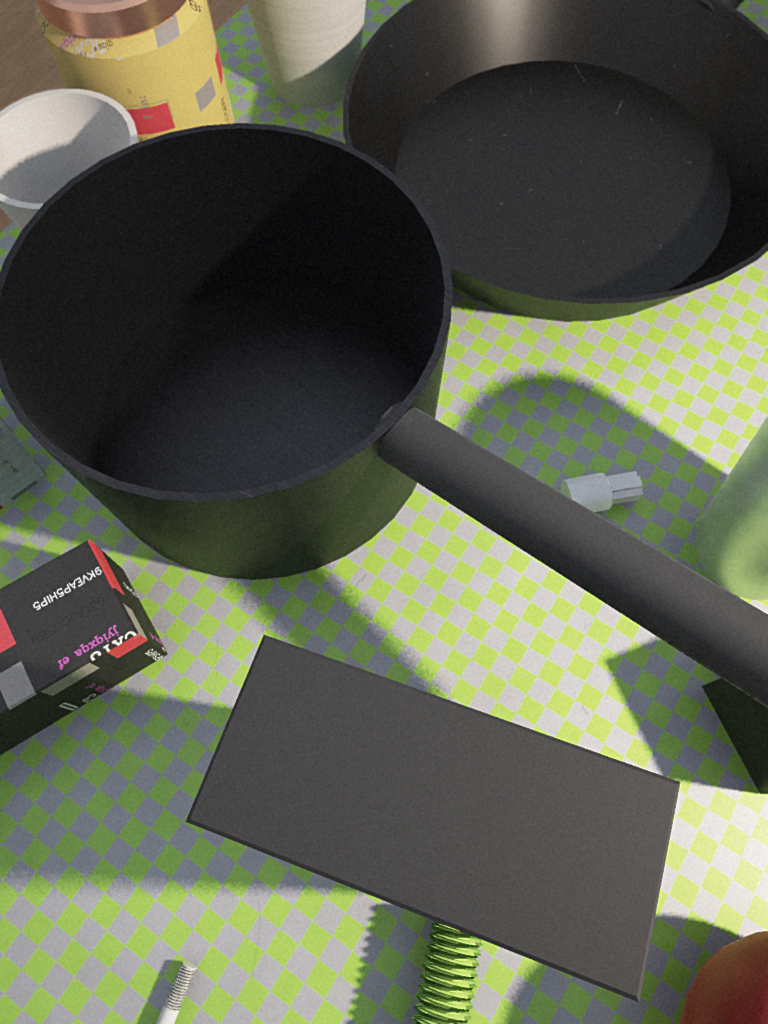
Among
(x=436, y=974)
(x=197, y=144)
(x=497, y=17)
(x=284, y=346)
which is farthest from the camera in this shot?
(x=497, y=17)

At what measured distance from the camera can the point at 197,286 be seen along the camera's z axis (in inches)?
14.75

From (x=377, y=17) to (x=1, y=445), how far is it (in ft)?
1.191

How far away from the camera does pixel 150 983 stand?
0.883 ft

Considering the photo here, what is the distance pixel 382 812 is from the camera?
0.137 metres

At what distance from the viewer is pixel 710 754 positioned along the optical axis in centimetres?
29.7

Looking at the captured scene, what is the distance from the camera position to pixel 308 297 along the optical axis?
1.248ft

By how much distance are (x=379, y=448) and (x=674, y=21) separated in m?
0.347

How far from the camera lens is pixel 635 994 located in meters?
0.125

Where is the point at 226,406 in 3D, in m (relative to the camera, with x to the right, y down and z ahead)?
(-0.077, -0.051, 0.356)

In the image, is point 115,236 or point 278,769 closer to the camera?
point 278,769

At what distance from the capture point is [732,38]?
0.402m

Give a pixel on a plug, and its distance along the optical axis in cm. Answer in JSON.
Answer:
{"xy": [603, 490], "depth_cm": 32.6}

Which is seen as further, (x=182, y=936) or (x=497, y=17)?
(x=497, y=17)

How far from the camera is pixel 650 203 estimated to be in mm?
401

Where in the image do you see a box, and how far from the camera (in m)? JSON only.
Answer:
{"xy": [444, 812], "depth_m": 0.137}

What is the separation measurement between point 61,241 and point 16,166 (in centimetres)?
7.7

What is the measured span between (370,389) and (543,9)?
0.264m

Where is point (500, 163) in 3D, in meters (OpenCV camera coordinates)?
(0.066, -0.197, 0.414)
